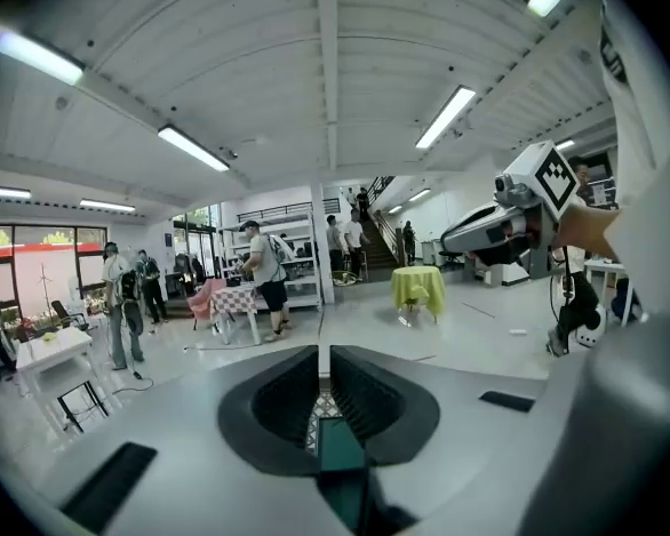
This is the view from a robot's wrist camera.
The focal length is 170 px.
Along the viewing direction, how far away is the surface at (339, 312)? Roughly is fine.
Maybe 118 inches.
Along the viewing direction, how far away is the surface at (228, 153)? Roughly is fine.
Maybe 67 inches.
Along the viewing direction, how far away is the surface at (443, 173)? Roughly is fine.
Maybe 132 inches.
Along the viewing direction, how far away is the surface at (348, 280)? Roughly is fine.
Maybe 127 inches.
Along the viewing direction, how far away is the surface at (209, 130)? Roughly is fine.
Maybe 59 inches.
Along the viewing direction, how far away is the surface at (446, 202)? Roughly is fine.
Maybe 167 inches.
